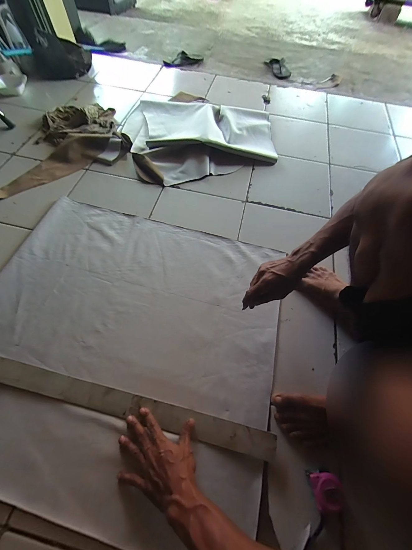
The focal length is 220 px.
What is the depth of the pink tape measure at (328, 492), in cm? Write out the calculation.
Edge pixels: (325, 471), (325, 513)
Actual size ≈ 7.8 cm
Size in the image = 513 − 471 = 42 px
Depth = focal length × actual size / size in the image = 220 × 7.8 / 42 = 40.9 cm
